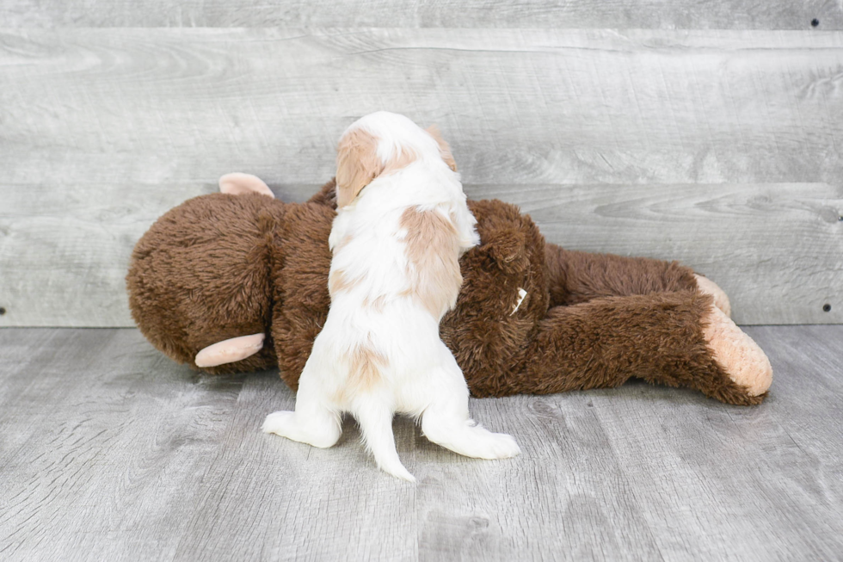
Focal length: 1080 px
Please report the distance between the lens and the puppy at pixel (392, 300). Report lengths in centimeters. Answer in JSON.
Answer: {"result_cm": 102.8}
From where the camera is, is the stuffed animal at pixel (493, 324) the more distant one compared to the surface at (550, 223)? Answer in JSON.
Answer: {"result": false}
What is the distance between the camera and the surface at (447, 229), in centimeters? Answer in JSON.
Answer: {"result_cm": 108.4}
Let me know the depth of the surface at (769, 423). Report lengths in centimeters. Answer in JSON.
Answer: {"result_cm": 111.6}
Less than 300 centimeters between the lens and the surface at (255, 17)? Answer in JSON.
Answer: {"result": true}
